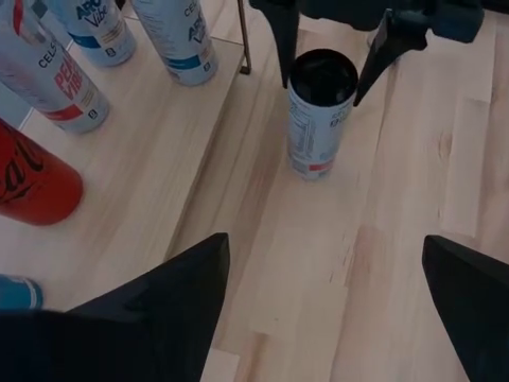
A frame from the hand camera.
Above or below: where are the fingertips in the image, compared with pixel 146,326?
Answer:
above
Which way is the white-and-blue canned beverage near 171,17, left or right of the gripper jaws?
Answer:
left
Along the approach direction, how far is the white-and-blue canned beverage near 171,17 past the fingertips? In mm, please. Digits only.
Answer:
234
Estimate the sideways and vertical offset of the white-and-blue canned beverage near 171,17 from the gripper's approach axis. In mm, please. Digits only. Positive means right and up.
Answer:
(-127, 99)
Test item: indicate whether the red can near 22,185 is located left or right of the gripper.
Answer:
left
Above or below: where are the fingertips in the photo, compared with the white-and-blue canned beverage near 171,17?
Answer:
below
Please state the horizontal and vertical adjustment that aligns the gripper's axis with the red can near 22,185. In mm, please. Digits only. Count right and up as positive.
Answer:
(-231, -28)
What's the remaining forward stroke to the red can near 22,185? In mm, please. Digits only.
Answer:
154
